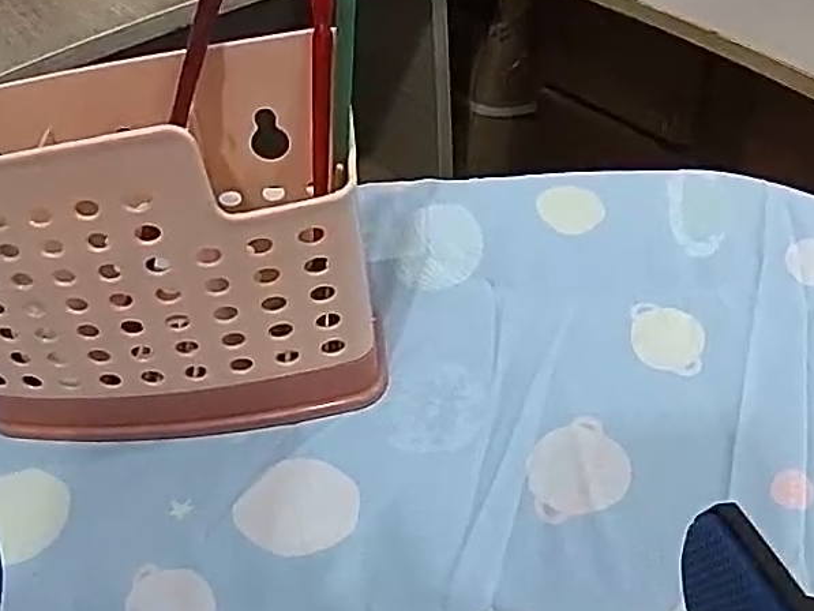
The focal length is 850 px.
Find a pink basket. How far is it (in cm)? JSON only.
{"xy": [130, 277], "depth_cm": 30.8}
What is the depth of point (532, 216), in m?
0.41
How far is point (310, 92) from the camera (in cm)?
32.8
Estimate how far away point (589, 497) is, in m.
0.31
